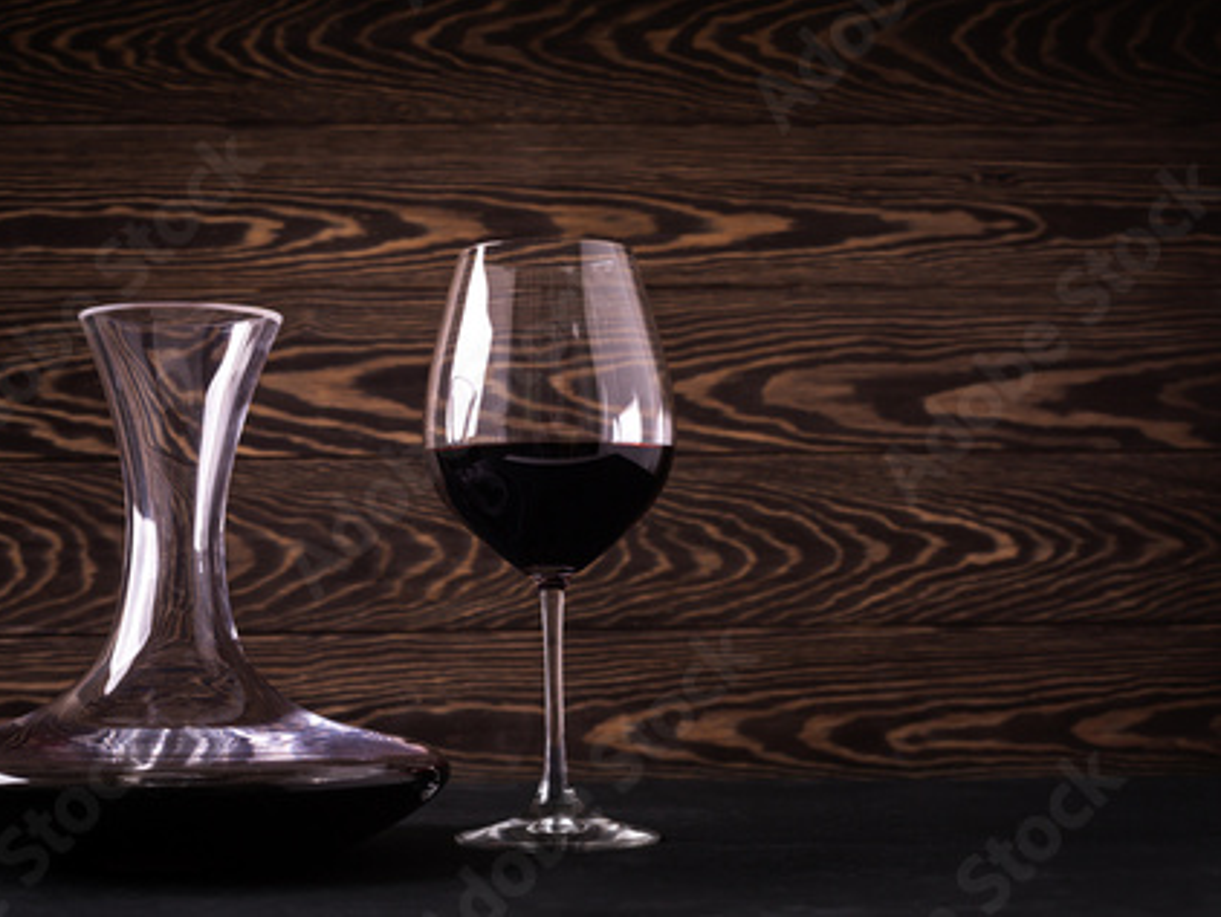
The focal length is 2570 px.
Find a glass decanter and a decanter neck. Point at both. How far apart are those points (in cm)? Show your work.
Glass decanter: pixel (169, 663), depth ~ 97.9 cm
Decanter neck: pixel (175, 498), depth ~ 98.9 cm
Difference across the image ~ 6.3 cm
Depth difference = 98.9 - 97.9 = 1.0 cm
Distance = sqrt(difference across the image**2 + depth difference**2) = sqrt(6.3**2 + 1.0**2) = 6.4 cm
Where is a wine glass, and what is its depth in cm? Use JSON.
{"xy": [548, 455], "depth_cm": 101.1}
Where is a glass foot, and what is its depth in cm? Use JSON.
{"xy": [559, 834], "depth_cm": 99.6}
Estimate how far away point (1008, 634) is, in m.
1.450
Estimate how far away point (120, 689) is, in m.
0.975
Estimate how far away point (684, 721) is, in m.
1.438
